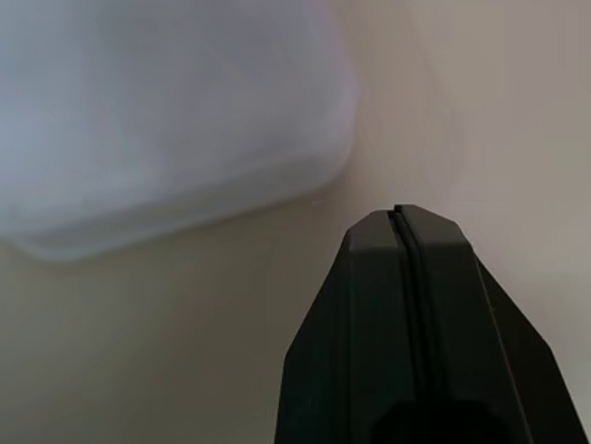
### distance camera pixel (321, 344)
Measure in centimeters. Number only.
6.8

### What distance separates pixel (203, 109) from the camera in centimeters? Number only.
9.6

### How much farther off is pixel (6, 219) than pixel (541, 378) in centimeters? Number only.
3.1

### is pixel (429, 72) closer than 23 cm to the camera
Yes.

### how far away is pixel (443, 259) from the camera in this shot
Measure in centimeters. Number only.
7.0

